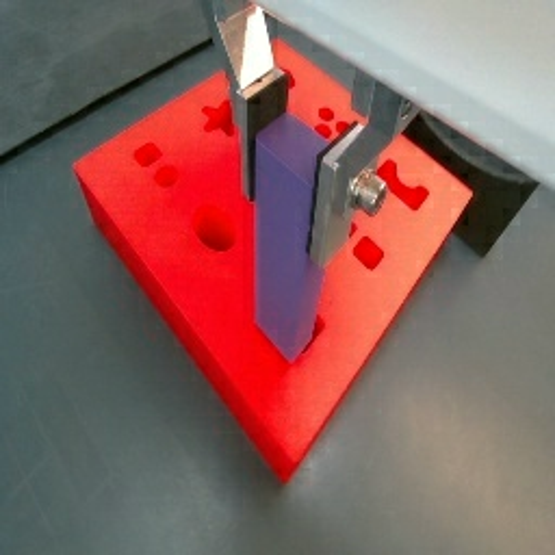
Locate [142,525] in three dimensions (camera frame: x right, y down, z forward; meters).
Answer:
(-0.077, 0.111, 0.202)

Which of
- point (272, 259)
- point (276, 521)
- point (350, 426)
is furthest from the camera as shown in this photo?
point (350, 426)

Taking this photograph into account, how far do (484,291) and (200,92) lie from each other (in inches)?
11.27

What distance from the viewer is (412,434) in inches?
9.38

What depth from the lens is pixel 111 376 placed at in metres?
0.24

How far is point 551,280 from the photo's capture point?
0.31 meters

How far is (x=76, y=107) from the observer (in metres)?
0.35

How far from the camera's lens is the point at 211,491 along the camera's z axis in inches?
8.37

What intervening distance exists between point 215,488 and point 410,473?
130 mm

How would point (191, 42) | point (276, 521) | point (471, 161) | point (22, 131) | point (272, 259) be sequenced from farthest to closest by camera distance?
point (191, 42) > point (22, 131) > point (471, 161) > point (276, 521) > point (272, 259)

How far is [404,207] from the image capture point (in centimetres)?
26.7

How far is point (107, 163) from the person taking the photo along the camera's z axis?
259 millimetres

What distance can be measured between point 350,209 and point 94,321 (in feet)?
0.70

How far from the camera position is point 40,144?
13.08 inches

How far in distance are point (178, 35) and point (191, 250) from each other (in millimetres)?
274

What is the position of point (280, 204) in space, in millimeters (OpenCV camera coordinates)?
(4, -23, 139)

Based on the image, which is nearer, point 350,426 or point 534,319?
point 350,426

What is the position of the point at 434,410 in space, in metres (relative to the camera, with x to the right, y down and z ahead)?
(0.120, 0.072, 0.247)

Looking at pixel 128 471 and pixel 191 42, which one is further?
pixel 191 42

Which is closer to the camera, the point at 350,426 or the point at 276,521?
the point at 276,521

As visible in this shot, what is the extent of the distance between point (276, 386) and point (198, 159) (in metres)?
0.15

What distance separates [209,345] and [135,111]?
25.6cm

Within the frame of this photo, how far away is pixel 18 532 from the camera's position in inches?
7.70
